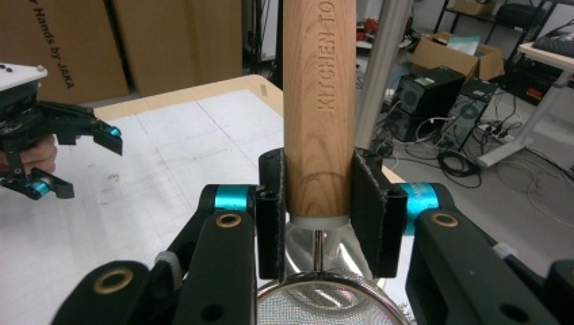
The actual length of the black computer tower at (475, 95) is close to 40.5 centimeters.
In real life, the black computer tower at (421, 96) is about 48.1 centimeters long.
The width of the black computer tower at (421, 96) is 31.5 centimeters.
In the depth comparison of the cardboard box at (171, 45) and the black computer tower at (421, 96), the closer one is the black computer tower.
